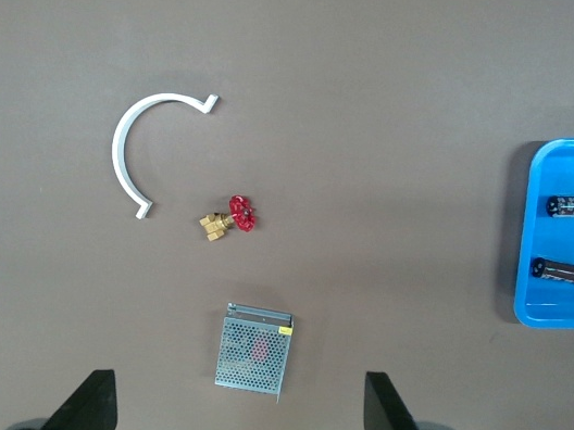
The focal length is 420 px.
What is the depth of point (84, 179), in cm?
60.5
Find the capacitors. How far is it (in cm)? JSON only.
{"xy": [559, 272], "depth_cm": 58.0}
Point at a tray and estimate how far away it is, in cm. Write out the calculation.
Pixel: (568, 307)
Endpoints: (562, 139), (562, 328)
Size in pixels = 328 - 139 = 189 px
True size ≈ 26.6 cm
Depth = focal length · true size / size in pixels = 420 · 26.6 / 189 = 59.1 cm
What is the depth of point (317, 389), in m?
0.661
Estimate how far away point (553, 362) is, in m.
0.639
